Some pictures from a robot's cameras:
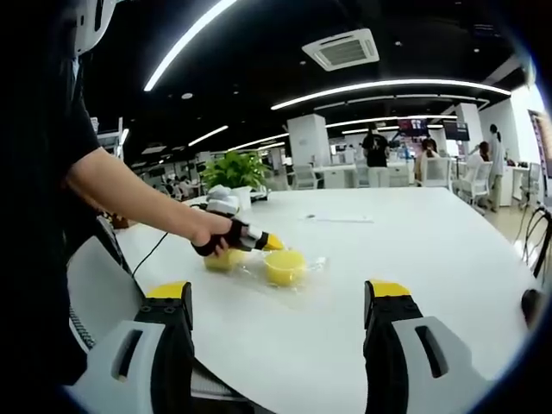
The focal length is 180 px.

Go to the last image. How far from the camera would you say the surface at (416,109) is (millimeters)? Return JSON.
{"value_mm": 4323}

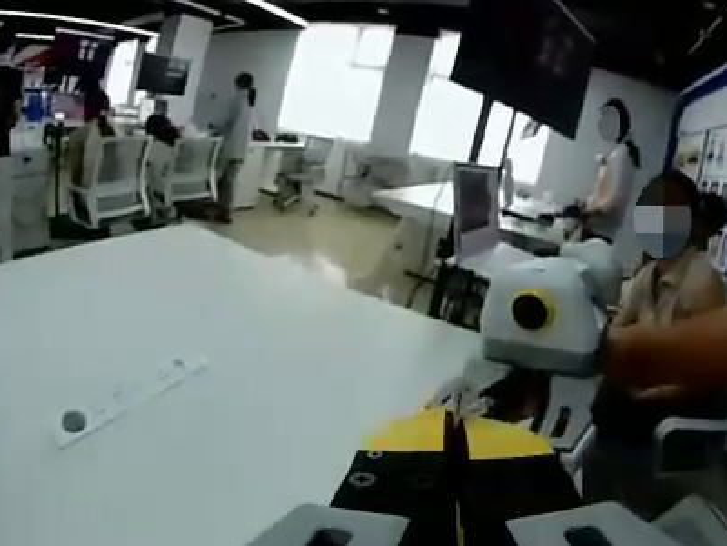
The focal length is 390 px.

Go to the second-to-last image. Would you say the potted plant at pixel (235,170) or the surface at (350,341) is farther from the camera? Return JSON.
{"value": "potted plant at pixel (235,170)"}

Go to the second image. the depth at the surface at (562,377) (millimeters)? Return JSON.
{"value_mm": 204}

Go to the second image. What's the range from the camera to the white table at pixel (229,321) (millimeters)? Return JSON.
{"value_mm": 707}

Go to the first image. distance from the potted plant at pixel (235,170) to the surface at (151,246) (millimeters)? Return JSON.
{"value_mm": 551}

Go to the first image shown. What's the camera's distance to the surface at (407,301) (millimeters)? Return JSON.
{"value_mm": 68}

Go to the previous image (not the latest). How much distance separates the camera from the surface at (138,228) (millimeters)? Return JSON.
{"value_mm": 959}

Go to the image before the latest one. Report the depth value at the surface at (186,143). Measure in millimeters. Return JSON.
{"value_mm": 5394}

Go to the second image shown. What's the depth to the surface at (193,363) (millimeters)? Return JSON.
{"value_mm": 566}

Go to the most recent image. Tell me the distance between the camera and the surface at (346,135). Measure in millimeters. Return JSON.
{"value_mm": 5211}

